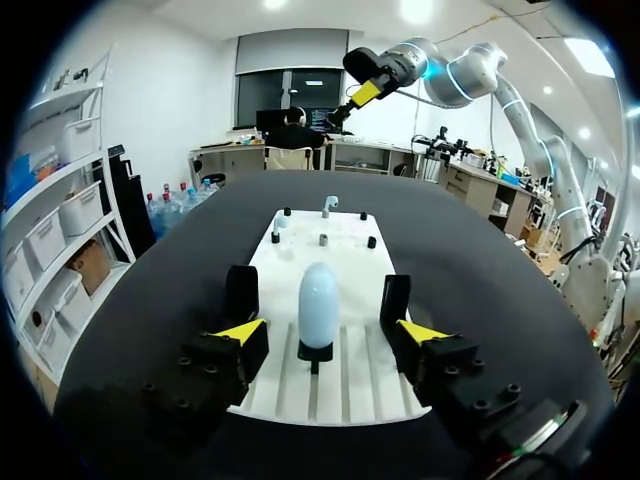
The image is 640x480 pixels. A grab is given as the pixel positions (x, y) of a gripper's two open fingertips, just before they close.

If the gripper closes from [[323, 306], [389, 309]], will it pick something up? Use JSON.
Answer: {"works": false, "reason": "finger_hits_object"}

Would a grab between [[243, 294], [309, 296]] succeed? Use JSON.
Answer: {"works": false, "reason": "finger_hits_object"}

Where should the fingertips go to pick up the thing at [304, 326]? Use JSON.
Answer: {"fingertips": [[281, 319], [354, 322]]}

